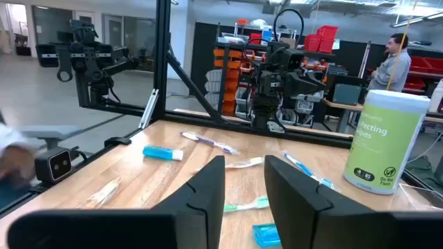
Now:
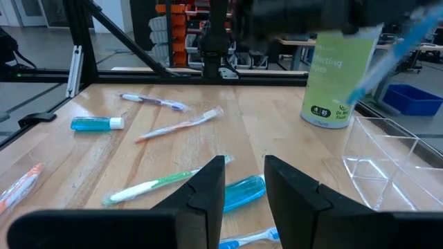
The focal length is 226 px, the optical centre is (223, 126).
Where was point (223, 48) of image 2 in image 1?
[274, 104]
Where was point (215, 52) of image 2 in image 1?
[266, 107]
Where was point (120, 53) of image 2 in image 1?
[174, 96]
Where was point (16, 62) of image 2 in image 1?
[108, 96]
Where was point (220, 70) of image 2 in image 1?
[268, 123]
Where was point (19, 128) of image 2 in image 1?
[104, 146]
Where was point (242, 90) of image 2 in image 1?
[287, 143]
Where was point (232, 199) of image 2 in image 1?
[272, 237]
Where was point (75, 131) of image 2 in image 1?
[144, 156]
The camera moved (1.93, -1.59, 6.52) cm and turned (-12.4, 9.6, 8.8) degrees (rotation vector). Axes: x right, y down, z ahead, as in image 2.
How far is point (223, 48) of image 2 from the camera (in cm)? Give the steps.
In image 1: (274, 104)
Lens distortion: small
Corrected for the turn = (274, 104) rotated by (12.4, -9.6, -8.8) degrees = (229, 49)
Disparity in x = 229 - 223 = 6 px, too small to triangulate
Depth ~ 64.0 cm
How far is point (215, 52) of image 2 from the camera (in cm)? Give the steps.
In image 1: (266, 107)
Lens distortion: small
Corrected for the turn = (266, 107) rotated by (12.4, -9.6, -8.8) degrees = (221, 53)
Disparity in x = 221 - 215 = 6 px, too small to triangulate
Depth ~ 66.1 cm
